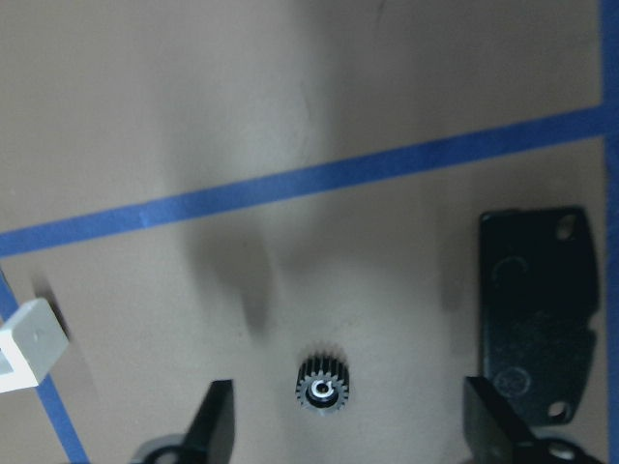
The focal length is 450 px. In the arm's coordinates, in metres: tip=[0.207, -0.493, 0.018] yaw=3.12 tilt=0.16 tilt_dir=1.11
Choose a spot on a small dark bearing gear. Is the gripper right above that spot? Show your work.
Small dark bearing gear: pixel (323, 386)
Spot straight below the gripper: (346, 355)
Error right in the image: about -0.010 m
Error up in the image: about -0.010 m
Image right, in the arm's axes = (cos(yaw), sin(yaw)) = (cos(3.12), sin(3.12)) = (-1.000, 0.022)
Image up, in the arm's axes = (-sin(yaw), cos(yaw)) = (-0.022, -1.000)
Move = error right * image right + error up * image up = -0.010 * (-1.000, 0.022) + (-0.010) * (-0.022, -1.000) = (0.010, 0.010) m
Goal = tip + move = (0.207, -0.493) + (0.010, 0.010) = (0.217, -0.483) m
Length of the move = sqrt(0.010^2 + 0.010^2) = 0.014 m
Lined up (within 0.02 m)? 0.014 < 0.02, so yes
